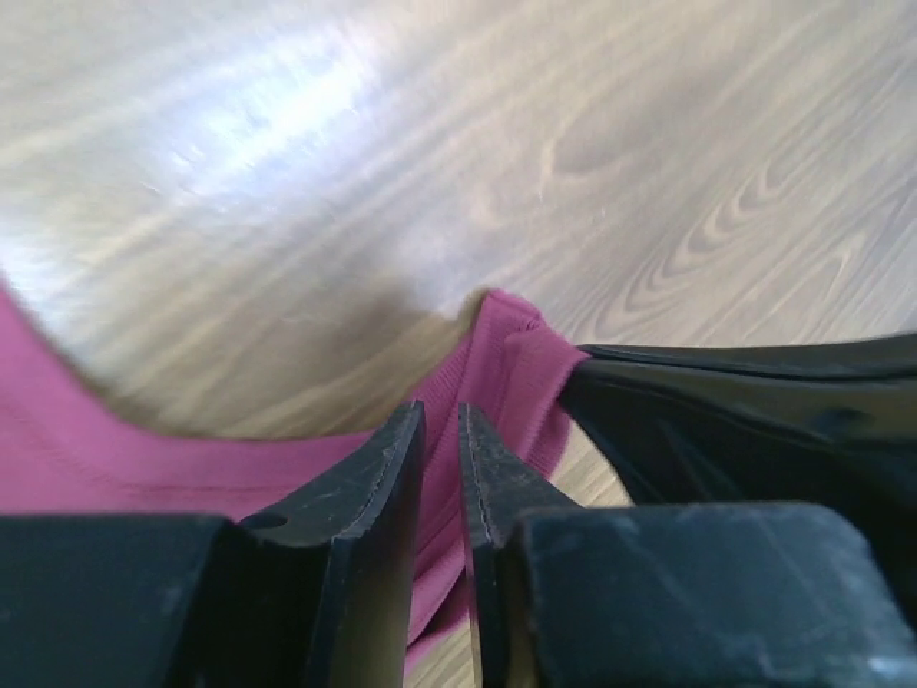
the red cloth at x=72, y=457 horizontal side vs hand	Left
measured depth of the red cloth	14 cm
